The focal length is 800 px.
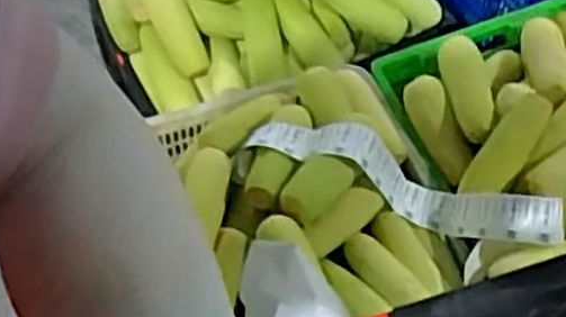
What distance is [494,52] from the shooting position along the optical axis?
1.390 metres

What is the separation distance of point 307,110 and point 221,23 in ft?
0.947

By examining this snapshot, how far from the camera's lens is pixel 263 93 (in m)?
1.309

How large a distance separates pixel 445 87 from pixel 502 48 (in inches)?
7.37

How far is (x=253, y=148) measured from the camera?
115.7 centimetres

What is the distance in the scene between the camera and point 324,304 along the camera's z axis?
0.381 m

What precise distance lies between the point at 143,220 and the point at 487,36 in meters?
1.179

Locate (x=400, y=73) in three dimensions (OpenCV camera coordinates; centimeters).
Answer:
(19.8, -14.4, 138.0)

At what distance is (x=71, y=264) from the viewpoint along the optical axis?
31.5 centimetres

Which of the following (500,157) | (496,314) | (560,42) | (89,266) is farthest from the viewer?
(560,42)

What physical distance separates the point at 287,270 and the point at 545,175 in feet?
2.767

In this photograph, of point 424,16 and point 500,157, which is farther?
point 424,16

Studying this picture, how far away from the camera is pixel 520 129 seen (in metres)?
1.205

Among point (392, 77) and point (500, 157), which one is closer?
point (500, 157)

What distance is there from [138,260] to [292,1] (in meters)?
1.135

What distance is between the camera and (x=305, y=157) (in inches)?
44.43

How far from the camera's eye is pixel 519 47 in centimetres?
138.9

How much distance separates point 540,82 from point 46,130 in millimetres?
1107

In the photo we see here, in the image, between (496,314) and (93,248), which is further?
(496,314)

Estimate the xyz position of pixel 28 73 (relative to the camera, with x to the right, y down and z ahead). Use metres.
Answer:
(-0.104, -0.035, 0.321)

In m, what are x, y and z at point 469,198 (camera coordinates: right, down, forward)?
(0.263, 0.057, 1.151)

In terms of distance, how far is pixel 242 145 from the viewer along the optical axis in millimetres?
1163

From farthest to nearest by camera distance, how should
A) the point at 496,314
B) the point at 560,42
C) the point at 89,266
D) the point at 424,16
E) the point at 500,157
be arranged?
the point at 424,16, the point at 560,42, the point at 500,157, the point at 496,314, the point at 89,266
